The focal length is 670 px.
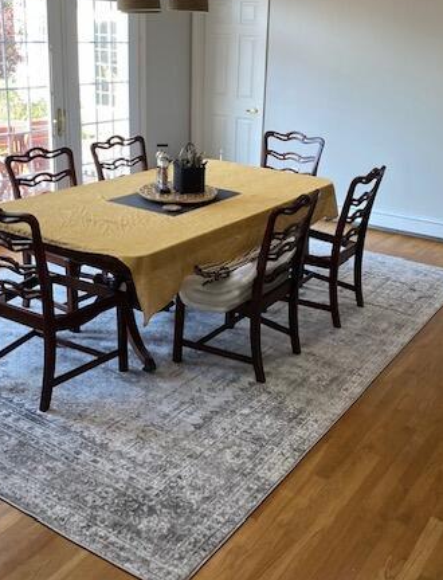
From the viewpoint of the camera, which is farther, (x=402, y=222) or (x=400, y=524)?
(x=402, y=222)

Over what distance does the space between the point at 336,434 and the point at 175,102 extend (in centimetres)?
436

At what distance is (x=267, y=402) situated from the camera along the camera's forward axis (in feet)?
10.3

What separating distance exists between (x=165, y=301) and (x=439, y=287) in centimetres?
236

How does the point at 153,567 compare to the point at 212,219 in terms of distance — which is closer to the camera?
the point at 153,567

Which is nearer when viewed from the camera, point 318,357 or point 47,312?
point 47,312

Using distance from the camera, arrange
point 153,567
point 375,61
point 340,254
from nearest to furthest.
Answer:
point 153,567
point 340,254
point 375,61

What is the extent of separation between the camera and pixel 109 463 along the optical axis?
2.67m

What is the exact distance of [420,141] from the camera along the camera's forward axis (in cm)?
543

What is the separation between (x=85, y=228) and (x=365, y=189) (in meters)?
3.42

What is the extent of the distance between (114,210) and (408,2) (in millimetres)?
3304

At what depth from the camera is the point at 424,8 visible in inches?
201

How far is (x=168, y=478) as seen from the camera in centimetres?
260

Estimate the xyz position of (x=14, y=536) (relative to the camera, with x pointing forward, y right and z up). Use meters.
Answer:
(2.34, -0.69, -0.82)

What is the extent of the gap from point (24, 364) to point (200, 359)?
2.86ft

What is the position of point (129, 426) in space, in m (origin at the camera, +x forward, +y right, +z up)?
(2.91, -0.39, -0.57)

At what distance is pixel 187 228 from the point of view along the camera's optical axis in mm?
3133

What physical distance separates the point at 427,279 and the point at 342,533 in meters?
2.67

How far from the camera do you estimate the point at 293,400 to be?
3.15 metres

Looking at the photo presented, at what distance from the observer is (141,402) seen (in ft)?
10.1

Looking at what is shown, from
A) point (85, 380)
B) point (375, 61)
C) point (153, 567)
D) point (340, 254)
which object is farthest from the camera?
point (375, 61)

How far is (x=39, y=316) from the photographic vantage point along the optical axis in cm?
292

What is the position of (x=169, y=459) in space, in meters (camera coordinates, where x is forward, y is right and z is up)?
(2.70, -0.20, -0.66)
